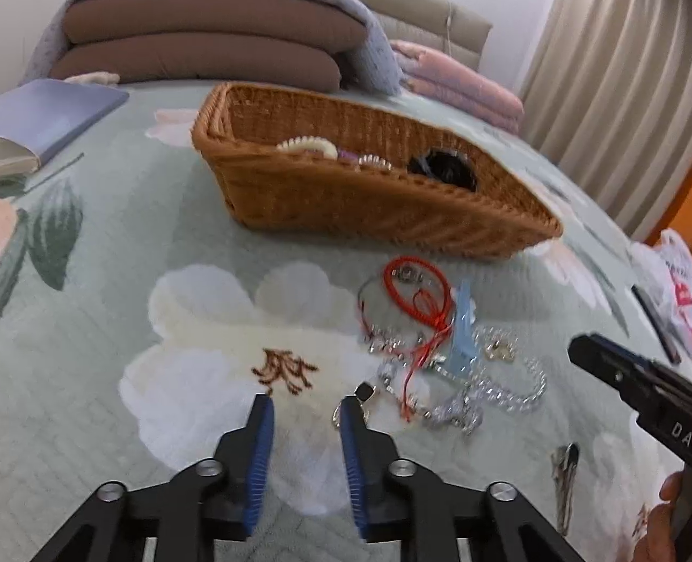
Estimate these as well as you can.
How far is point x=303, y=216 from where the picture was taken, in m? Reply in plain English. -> The range from the camera to point x=303, y=216 is 0.190 meters.
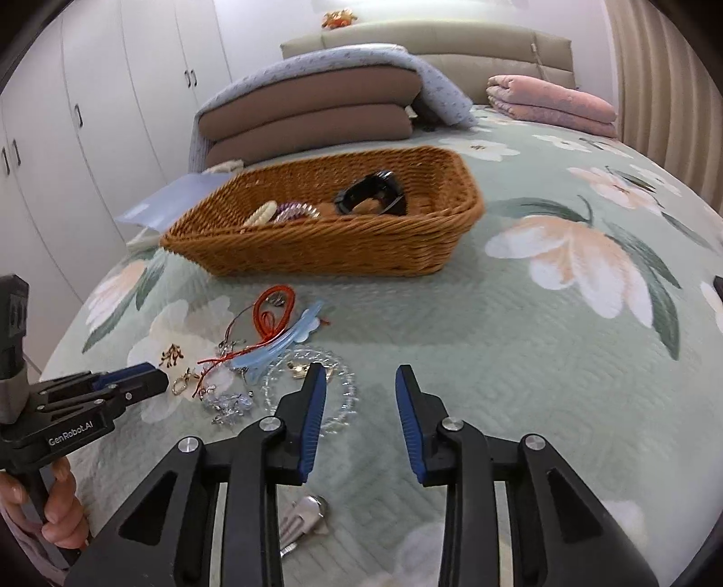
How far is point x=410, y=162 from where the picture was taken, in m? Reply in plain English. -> The range from the camera to point x=410, y=162 is 0.281 meters.
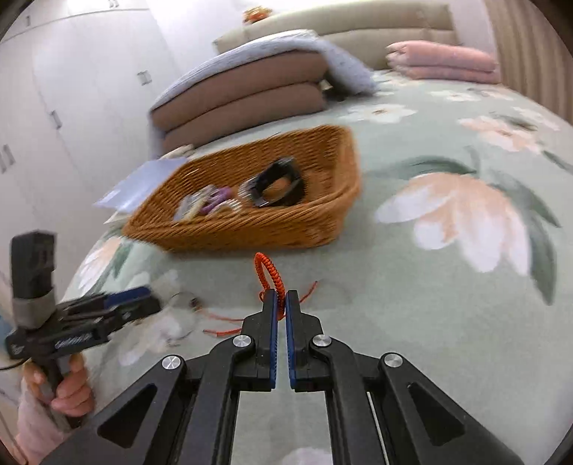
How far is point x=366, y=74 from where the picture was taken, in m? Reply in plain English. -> The range from the camera to point x=366, y=74 is 0.551 meters.
